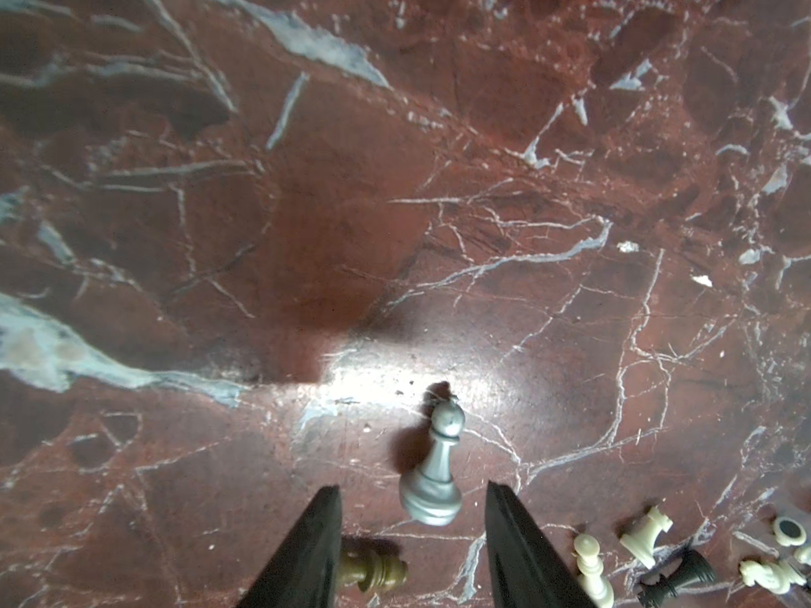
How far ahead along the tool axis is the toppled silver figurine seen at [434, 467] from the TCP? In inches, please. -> Close to 1.5 in.
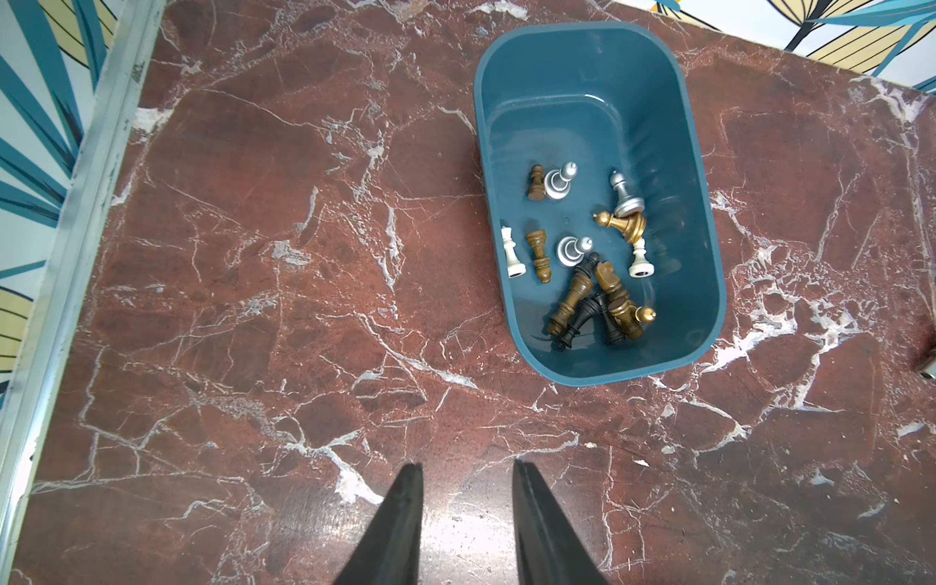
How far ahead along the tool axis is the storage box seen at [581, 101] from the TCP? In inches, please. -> Close to 11.2 in.
